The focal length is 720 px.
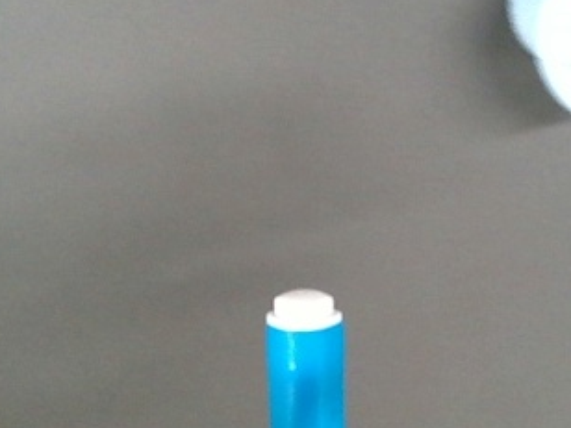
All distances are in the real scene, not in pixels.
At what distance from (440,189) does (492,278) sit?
0.256ft

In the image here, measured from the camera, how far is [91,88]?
1.477 feet

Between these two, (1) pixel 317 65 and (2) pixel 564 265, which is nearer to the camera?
(1) pixel 317 65

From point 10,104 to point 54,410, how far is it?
24.5 cm

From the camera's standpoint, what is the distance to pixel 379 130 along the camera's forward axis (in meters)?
0.45

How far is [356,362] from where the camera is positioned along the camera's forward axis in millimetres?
525

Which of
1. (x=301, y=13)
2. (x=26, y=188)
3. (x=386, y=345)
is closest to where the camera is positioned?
(x=301, y=13)

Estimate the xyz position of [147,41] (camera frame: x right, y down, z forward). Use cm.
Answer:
(-8.0, -10.1, 43.6)

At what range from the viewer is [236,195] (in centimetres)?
47.4

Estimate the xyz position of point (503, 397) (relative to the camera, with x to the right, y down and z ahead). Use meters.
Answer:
(0.167, 0.140, 0.529)

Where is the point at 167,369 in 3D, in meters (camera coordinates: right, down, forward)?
(-0.087, 0.117, 0.539)

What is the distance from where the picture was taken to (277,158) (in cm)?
46.0

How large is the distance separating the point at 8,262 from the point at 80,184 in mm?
84

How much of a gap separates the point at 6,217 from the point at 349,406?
11.05 inches

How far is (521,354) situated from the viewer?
512mm

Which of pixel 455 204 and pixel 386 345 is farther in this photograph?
pixel 386 345

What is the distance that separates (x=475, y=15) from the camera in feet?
1.36

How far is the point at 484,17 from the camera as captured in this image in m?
0.41

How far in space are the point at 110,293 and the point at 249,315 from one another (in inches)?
3.89

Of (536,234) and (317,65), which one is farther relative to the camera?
(536,234)

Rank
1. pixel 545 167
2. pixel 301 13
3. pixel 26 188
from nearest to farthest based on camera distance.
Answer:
pixel 301 13 → pixel 545 167 → pixel 26 188

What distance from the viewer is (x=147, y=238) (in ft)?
1.61

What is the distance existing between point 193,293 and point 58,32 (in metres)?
0.19
